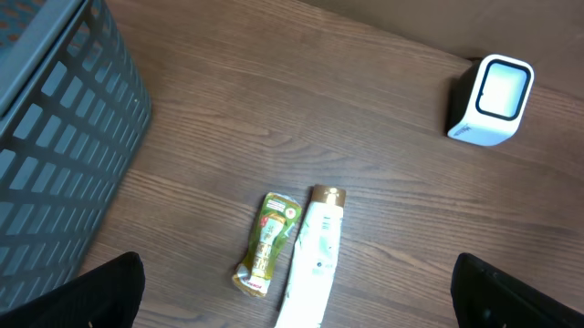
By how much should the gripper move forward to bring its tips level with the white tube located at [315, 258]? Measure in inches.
The fingertips would draw even with the white tube located at [315, 258] after a forward move of 9.4 inches.
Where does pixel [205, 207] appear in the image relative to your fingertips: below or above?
In the image, pixel [205, 207] is above the fingertips.
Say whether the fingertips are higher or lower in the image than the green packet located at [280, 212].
The fingertips are lower in the image.
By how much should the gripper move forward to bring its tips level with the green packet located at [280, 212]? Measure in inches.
The fingertips would draw even with the green packet located at [280, 212] after a forward move of 10.2 inches.
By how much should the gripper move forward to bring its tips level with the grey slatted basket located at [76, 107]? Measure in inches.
The fingertips would draw even with the grey slatted basket located at [76, 107] after a forward move of 7.0 inches.
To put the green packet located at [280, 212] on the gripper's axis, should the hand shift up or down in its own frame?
To aim directly at the green packet located at [280, 212], the end effector must shift, in its own frame, down.
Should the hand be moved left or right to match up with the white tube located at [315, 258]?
In the photo, the white tube located at [315, 258] is found to the right of the gripper.
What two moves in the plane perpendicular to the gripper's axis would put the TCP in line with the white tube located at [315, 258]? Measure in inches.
The sideways and vertical offset from the gripper's axis to the white tube located at [315, 258] is 1.2 inches to the right and 8.7 inches down.
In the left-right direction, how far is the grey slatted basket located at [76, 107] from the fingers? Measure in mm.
The side offset from the fingertips to the grey slatted basket located at [76, 107] works out to 188 millimeters to the left.
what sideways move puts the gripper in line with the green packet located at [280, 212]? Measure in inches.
Laterally, the green packet located at [280, 212] lies away from the gripper tips by 0.7 inches to the left.
